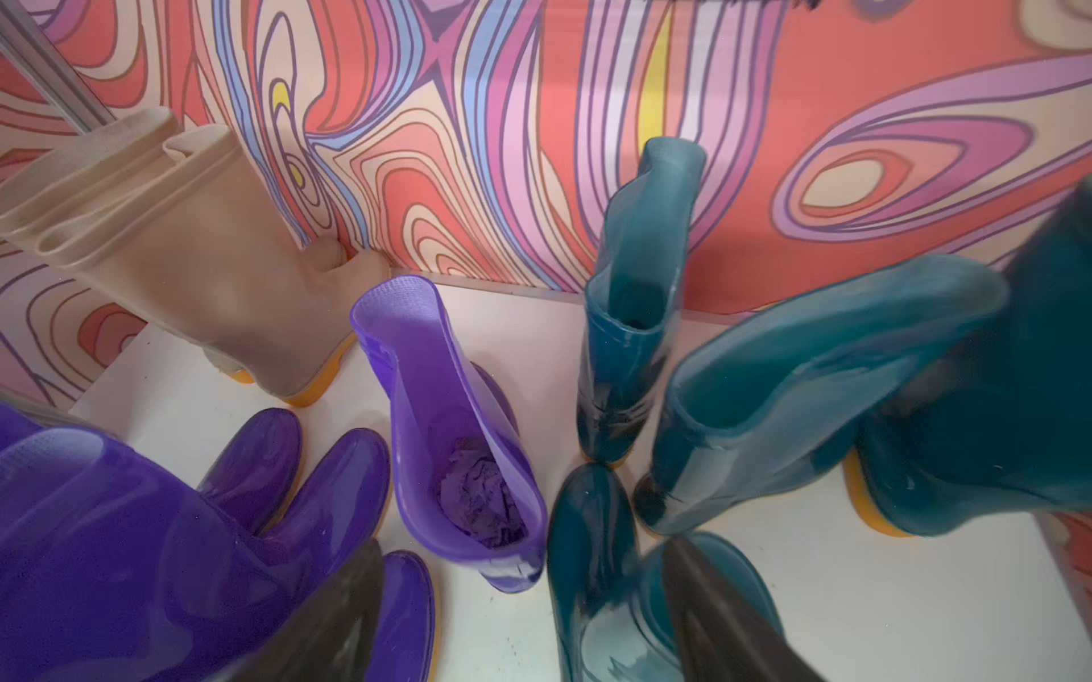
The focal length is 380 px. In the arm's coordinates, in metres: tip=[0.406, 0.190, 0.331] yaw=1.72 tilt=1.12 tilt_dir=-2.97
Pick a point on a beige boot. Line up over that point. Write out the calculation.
Beige boot: at (145, 209)
Where the gripper would land: (542, 631)
Error right in the image: about -0.292 m
Error up in the image: about 0.228 m
Image right, in the arm's axes = (cos(yaw), sin(yaw)) = (cos(1.72), sin(1.72)) = (-0.149, 0.989)
Image up, in the arm's axes = (-sin(yaw), cos(yaw)) = (-0.989, -0.149)
Move = error right * image right + error up * image up = -0.292 * (-0.149, 0.989) + 0.228 * (-0.989, -0.149) = (-0.182, -0.323) m
Goal = tip + move = (0.406, 0.190) + (-0.182, -0.323) = (0.224, -0.133) m
Distance to move = sqrt((-0.182)^2 + (-0.323)^2) = 0.371 m
Lined up before moving (within 0.02 m)? 0.371 >= 0.02, so no
